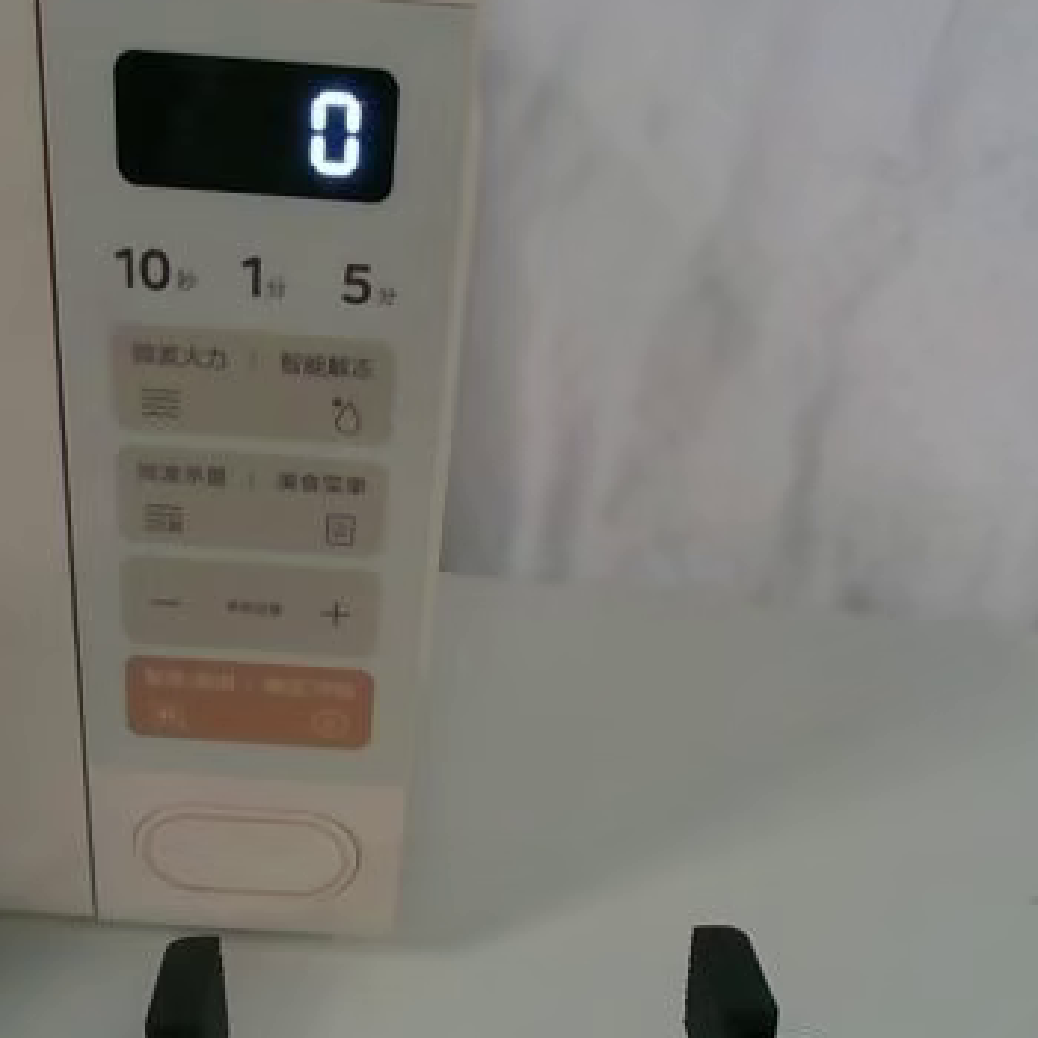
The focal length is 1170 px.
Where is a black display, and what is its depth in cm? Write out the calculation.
Position in the image: (253, 129)
Opposite edges: (116, 116), (397, 137)
Span in the image = √((397 - 116)² + (137 - 116)²) = 282 px
True span ≈ 5.8 cm
Depth = focal length · true span / span in the image = 1170 · 5.8 / 282 = 24.1 cm
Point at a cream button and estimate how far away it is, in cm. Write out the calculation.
Position in the image: (244, 852)
Opposite edges: (140, 851), (360, 851)
Span in the image = 360 - 140 = 220 px
True span ≈ 6.4 cm
Depth = focal length · true span / span in the image = 1170 · 6.4 / 220 = 34.0 cm
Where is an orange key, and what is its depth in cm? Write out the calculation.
Position in the image: (244, 710)
Opposite edges: (127, 695), (369, 711)
Span in the image = √((369 - 127)² + (711 - 695)²) = 243 px
True span ≈ 6.5 cm
Depth = focal length · true span / span in the image = 1170 · 6.5 / 243 = 31.3 cm
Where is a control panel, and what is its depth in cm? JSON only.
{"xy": [250, 458], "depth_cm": 27.9}
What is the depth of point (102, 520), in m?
0.288
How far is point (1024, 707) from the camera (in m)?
0.512
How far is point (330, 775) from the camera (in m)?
0.325
